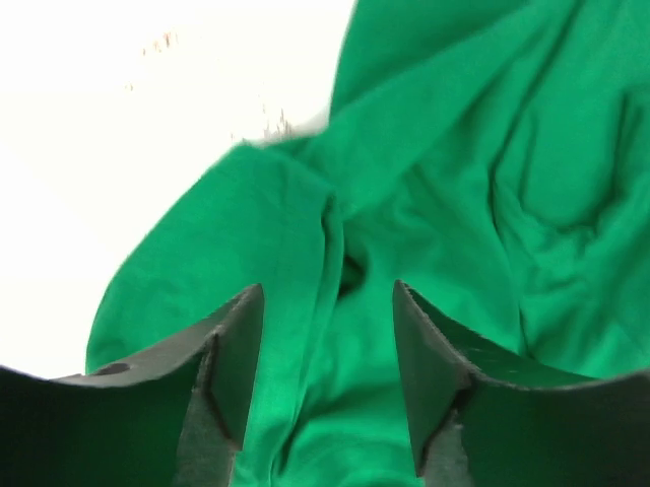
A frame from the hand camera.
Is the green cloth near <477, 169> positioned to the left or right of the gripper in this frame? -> Right
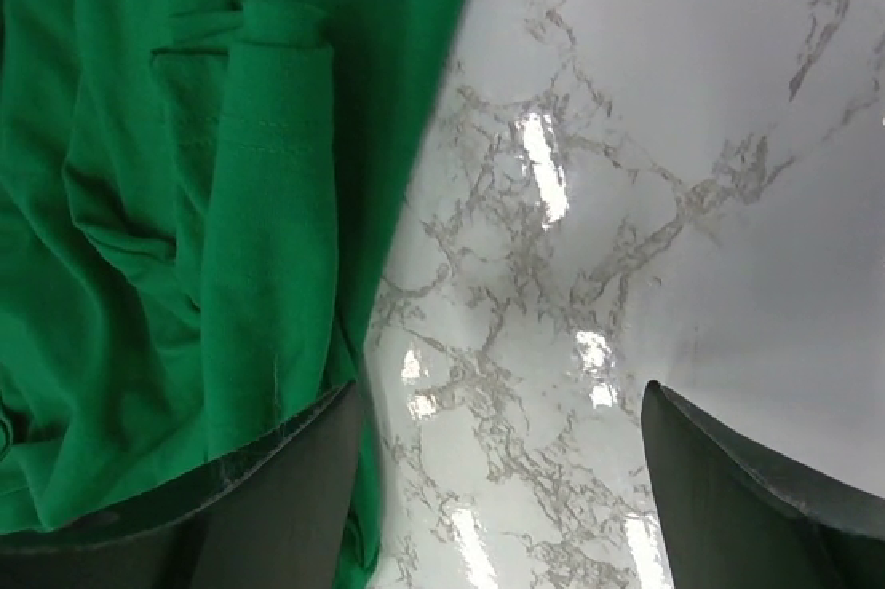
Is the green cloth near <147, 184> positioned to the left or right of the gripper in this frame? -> Left
